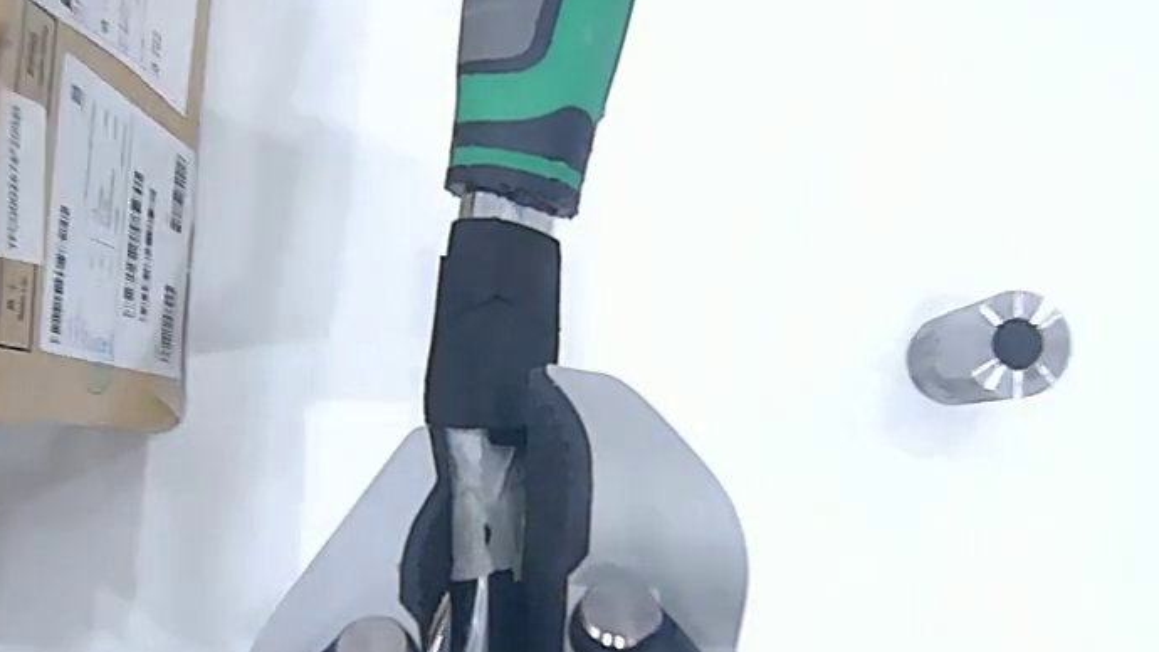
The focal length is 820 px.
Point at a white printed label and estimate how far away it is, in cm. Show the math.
Pixel: (121, 175)
Edge pixels: (108, 364), (130, 99)
Size in pixels = sqrt((130 - 108)^2 + (364 - 99)^2) = 266 px
True size: about 9.9 cm
Depth = focal length * true size / size in pixels = 820 * 9.9 / 266 = 30.5 cm
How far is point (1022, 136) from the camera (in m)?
0.337
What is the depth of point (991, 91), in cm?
33.9
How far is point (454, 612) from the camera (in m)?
0.110
